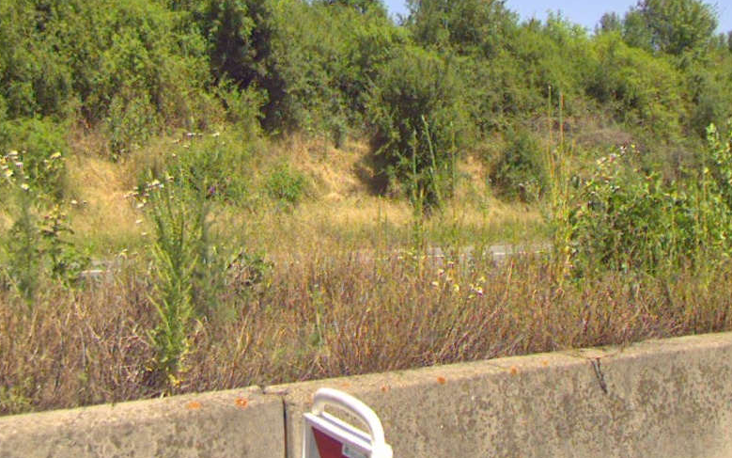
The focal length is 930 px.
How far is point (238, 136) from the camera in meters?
29.1

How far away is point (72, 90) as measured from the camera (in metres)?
26.8

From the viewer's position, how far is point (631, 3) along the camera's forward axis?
52761 millimetres

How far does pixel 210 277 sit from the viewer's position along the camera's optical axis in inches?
147

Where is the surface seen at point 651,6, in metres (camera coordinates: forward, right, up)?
(51.96, 15.36, 11.72)

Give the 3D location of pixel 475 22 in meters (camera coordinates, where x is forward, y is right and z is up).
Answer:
(38.11, 4.37, 8.13)

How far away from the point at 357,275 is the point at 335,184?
26136 millimetres

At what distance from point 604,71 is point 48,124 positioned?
25.2m

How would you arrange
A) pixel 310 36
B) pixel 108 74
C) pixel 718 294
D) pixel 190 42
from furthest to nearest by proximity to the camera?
pixel 310 36 > pixel 190 42 > pixel 108 74 > pixel 718 294

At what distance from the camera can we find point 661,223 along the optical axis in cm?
516

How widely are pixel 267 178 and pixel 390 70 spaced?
20.3ft

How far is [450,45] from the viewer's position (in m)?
37.3

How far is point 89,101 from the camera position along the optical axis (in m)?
27.7

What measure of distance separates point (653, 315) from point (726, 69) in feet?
148

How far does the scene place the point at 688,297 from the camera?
13.2ft

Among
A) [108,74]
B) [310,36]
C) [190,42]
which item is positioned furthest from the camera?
[310,36]

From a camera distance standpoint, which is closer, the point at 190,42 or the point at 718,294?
the point at 718,294

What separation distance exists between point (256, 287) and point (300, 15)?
101ft

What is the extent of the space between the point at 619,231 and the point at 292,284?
2.05m

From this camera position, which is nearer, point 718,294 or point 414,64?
point 718,294

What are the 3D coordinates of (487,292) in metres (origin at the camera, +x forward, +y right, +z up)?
(4.19, 0.52, -0.26)

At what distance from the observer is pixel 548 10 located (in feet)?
157

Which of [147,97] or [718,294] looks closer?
[718,294]
